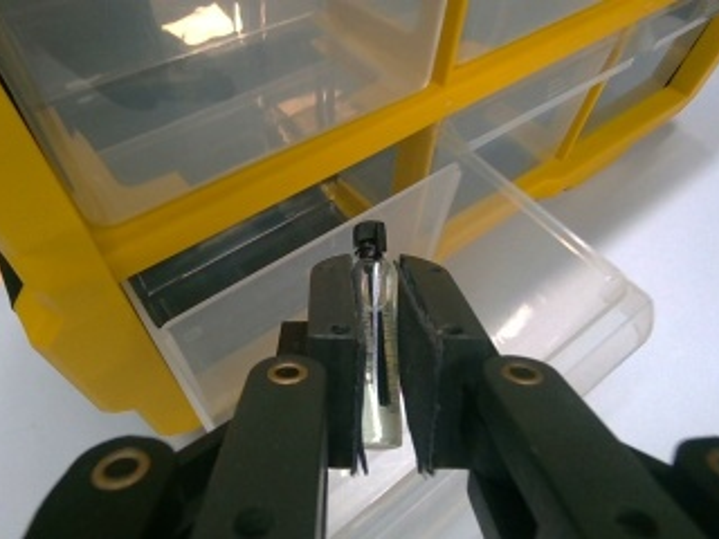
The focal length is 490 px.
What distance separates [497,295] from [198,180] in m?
0.181

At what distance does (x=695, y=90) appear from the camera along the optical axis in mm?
338

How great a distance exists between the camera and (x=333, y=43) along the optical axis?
0.419 feet

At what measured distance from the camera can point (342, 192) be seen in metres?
0.259

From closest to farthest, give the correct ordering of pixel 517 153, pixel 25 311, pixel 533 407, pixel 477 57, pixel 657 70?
pixel 533 407 → pixel 25 311 → pixel 477 57 → pixel 517 153 → pixel 657 70

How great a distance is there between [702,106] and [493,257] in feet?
0.750

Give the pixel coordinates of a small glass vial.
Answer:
[383, 416]

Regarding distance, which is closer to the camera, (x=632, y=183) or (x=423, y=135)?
(x=423, y=135)

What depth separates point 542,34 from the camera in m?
0.189

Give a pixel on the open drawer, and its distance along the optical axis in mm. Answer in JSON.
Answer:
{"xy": [542, 279], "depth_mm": 270}

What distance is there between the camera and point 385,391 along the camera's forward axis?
0.087 metres

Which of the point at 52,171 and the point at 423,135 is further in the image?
the point at 423,135

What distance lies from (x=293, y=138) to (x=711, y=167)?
0.316m

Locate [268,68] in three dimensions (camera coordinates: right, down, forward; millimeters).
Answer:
(-23, -50, 119)

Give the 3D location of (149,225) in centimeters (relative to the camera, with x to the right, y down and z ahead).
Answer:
(-5.4, -1.1, 12.1)

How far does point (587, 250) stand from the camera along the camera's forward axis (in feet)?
0.496

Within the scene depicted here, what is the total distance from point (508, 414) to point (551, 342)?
199 mm

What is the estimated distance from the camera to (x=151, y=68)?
3.87 inches

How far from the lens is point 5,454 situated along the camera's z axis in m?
0.196
